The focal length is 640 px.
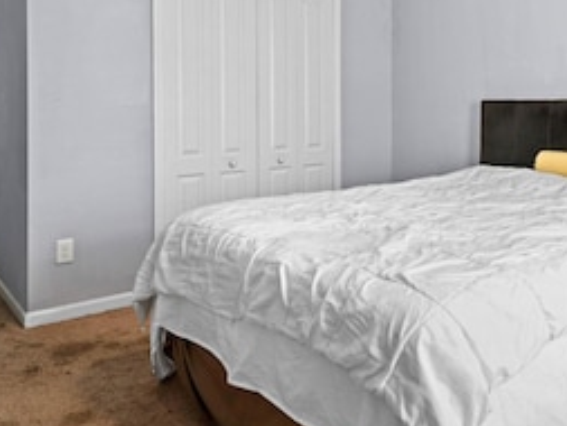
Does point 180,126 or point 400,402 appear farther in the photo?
point 180,126

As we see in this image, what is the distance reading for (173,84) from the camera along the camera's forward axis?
400 centimetres

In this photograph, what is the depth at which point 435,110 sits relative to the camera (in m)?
4.45

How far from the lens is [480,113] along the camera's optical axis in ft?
13.1

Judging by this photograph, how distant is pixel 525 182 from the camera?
299cm

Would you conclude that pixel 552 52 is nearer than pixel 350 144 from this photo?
Yes

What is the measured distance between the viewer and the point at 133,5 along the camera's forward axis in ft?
12.5

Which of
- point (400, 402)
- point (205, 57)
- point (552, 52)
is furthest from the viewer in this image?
point (205, 57)

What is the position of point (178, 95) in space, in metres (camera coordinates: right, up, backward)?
(-0.59, 0.72, -4.02)

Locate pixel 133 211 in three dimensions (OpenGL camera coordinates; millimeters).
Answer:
(-809, 32, -3998)

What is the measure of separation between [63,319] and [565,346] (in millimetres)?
2968

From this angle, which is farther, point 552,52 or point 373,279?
point 552,52

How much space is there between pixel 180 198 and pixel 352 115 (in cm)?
141

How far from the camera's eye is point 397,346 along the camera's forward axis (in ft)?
4.57

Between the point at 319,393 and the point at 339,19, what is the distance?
341 centimetres

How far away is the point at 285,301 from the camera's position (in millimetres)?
1791

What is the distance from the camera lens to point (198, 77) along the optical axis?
4.08m

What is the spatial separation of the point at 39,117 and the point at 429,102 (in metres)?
2.44

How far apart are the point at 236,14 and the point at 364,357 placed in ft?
10.2

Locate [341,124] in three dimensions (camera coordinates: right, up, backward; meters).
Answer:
(0.44, 0.66, -4.69)

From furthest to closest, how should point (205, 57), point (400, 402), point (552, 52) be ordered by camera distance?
point (205, 57), point (552, 52), point (400, 402)

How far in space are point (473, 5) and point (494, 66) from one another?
1.51ft

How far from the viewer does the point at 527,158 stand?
359 centimetres
